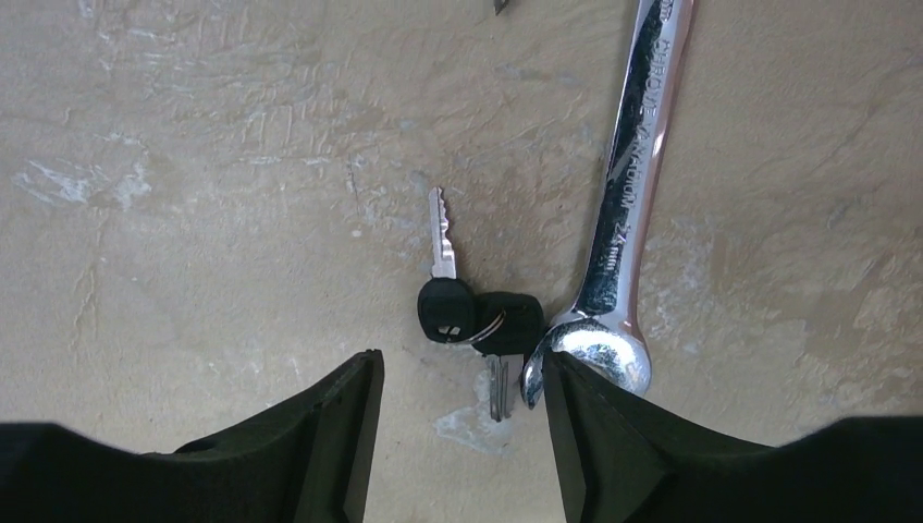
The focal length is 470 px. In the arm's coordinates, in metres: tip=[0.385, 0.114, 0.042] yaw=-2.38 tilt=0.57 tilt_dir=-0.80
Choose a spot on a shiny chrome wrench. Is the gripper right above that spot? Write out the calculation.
Shiny chrome wrench: at (594, 332)
Where the gripper would land: (465, 331)
Error right in the picture ≈ 0.047 m
Error up in the picture ≈ -0.002 m
Picture right, in the arm's axes = (cos(yaw), sin(yaw)) = (cos(-2.38), sin(-2.38)) = (-0.724, -0.690)
Picture up, in the arm's axes = (-sin(yaw), cos(yaw)) = (0.690, -0.724)
Move = error right × picture right + error up × picture up = 0.047 × (-0.724, -0.690) + (-0.002) × (0.690, -0.724) = (-0.035, -0.031) m
Target = tip + move = (0.385, 0.114) + (-0.035, -0.031) = (0.350, 0.083) m
Distance to move = √((-0.035)² + (-0.031)²) = 0.047 m
Lined up (within 0.02 m)? 0.047 ≥ 0.02, so no
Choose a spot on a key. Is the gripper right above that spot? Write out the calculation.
Key: at (504, 348)
Where the gripper would land: (465, 331)
Error right in the picture ≈ 0.014 m
Error up in the picture ≈ -0.007 m
Picture right, in the arm's axes = (cos(yaw), sin(yaw)) = (cos(-2.38), sin(-2.38)) = (-0.724, -0.690)
Picture up, in the arm's axes = (-sin(yaw), cos(yaw)) = (0.690, -0.724)
Move = error right × picture right + error up × picture up = 0.014 × (-0.724, -0.690) + (-0.007) × (0.690, -0.724) = (-0.015, -0.005) m
Target = tip + move = (0.385, 0.114) + (-0.015, -0.005) = (0.370, 0.109) m
Distance to move = √((-0.015)² + (-0.005)²) = 0.016 m
Lined up (within 0.02 m)? 0.016 < 0.02, so yes
